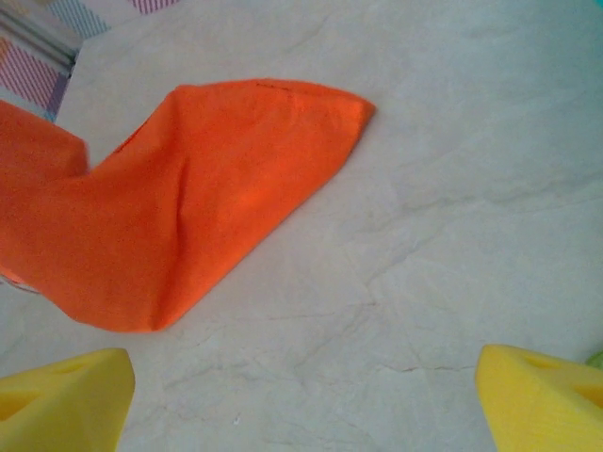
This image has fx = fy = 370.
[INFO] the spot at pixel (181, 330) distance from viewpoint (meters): 0.383
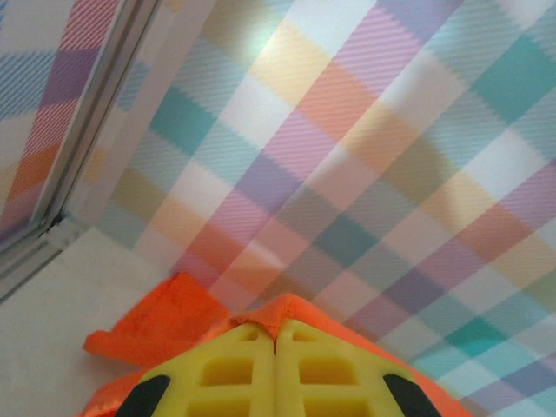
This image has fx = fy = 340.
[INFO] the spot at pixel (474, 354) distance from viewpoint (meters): 0.704
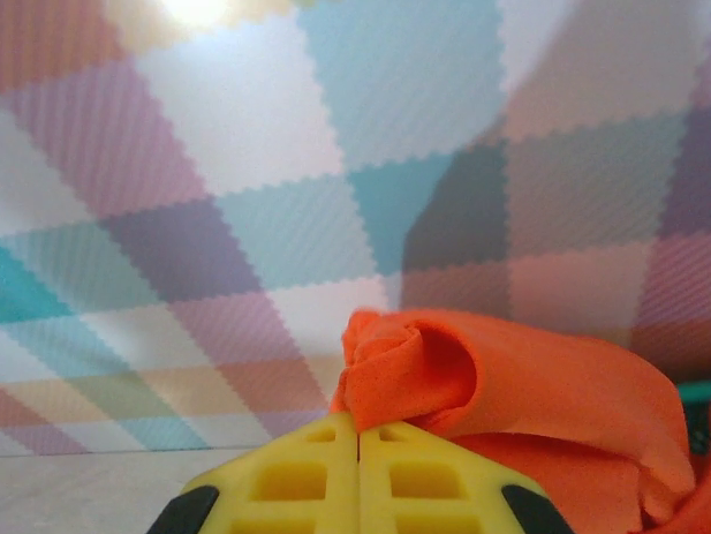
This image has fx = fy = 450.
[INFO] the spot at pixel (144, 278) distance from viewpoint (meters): 0.338
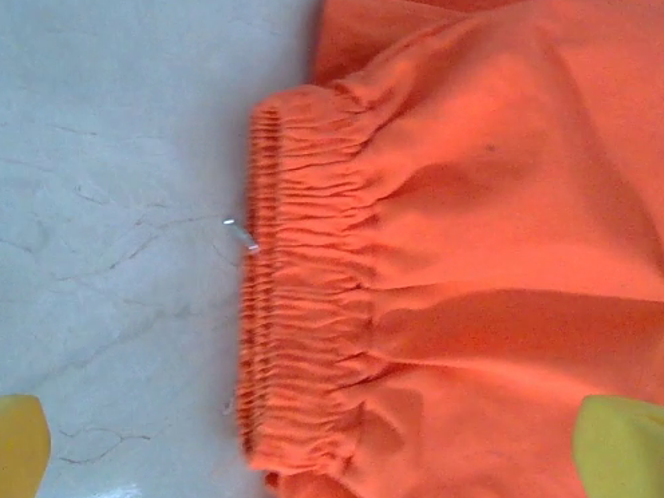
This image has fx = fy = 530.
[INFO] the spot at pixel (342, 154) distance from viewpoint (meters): 0.204
